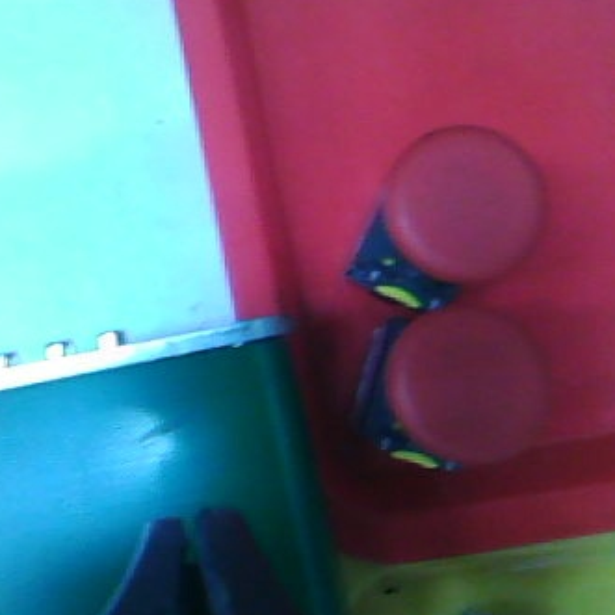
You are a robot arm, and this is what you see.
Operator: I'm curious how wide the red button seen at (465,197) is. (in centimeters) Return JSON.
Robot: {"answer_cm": 3.6}
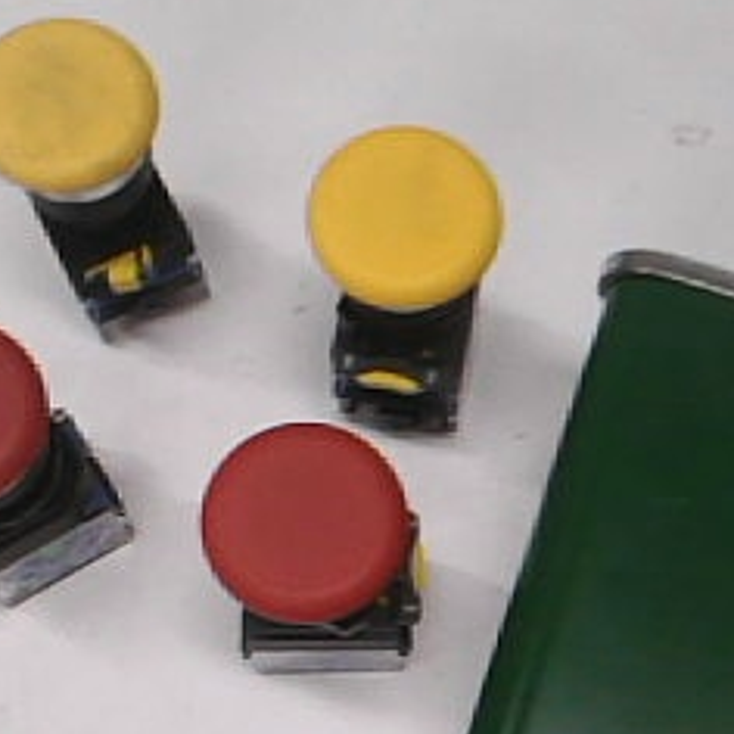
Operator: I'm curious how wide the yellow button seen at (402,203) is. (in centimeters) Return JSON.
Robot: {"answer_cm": 3.8}
